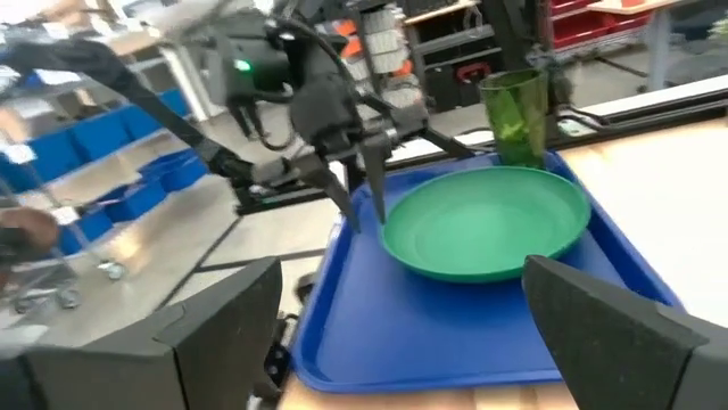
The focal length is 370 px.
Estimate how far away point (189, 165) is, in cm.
368.8
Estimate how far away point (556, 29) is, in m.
3.72
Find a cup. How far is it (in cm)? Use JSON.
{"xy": [514, 90], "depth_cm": 49.2}
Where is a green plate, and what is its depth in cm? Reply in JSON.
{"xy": [491, 215], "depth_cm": 49.7}
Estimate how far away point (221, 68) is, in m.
0.33
